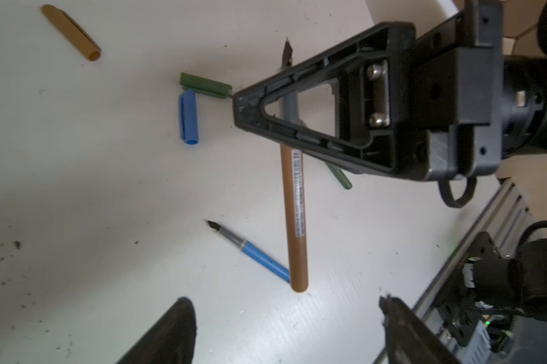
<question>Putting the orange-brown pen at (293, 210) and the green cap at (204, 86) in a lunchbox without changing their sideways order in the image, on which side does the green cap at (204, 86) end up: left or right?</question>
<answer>left</answer>
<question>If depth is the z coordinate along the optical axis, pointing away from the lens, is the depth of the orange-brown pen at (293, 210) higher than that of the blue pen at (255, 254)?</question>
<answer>no</answer>
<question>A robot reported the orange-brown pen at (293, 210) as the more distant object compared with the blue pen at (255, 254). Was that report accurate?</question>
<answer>no</answer>
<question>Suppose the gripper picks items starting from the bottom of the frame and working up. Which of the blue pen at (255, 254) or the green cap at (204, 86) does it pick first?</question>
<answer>the blue pen</answer>
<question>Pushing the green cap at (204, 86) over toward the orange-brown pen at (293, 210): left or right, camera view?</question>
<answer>right</answer>
